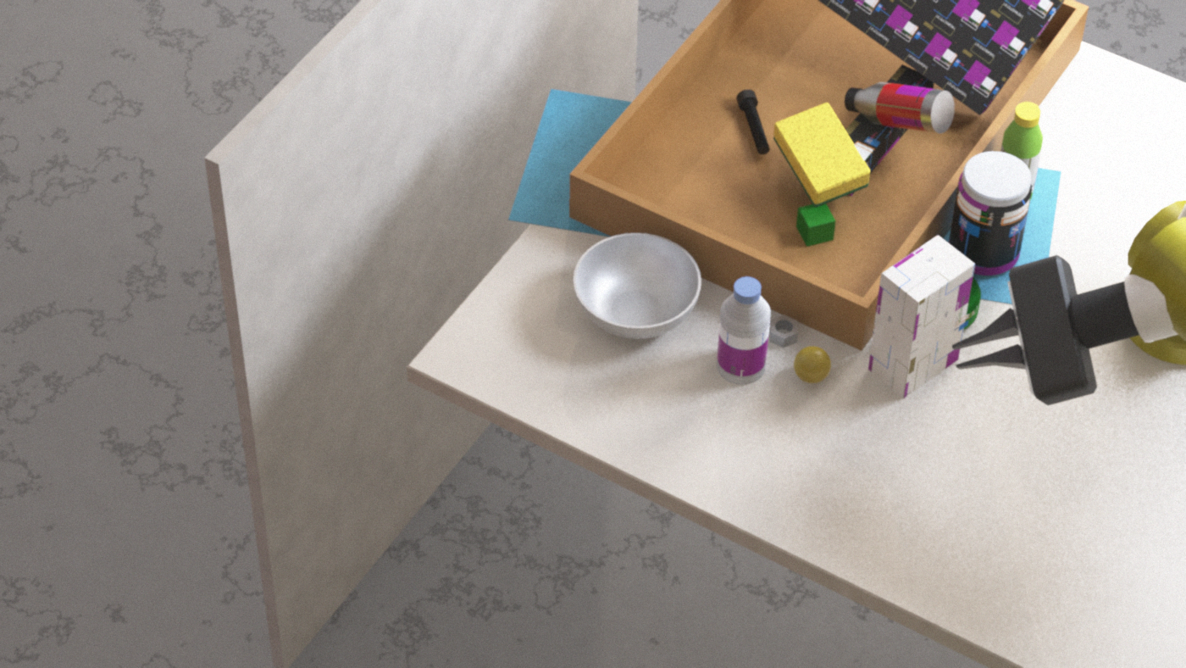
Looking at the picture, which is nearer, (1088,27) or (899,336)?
(899,336)

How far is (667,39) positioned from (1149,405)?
1.748 m

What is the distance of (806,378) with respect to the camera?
3122 mm

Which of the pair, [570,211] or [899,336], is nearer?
[899,336]

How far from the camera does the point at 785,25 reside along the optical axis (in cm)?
353.3

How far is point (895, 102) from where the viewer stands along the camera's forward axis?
330.2 centimetres

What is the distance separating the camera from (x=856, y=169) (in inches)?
128.34

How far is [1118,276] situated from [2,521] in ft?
5.582

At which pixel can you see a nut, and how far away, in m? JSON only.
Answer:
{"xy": [784, 325], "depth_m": 3.192}

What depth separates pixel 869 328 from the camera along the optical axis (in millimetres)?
3164

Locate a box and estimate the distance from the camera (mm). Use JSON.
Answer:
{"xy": [920, 315], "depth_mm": 3028}

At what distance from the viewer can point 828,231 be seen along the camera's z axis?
327.0 centimetres

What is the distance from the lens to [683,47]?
11.147ft

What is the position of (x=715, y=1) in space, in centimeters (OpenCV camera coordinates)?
(21.3, -57.9, 475.9)

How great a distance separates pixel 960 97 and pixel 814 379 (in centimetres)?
47.2

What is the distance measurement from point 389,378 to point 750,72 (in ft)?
2.200

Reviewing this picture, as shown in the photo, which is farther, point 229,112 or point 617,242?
point 229,112

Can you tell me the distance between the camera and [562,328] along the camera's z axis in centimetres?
319.4

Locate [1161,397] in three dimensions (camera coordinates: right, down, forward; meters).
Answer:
(0.653, 0.072, 3.137)
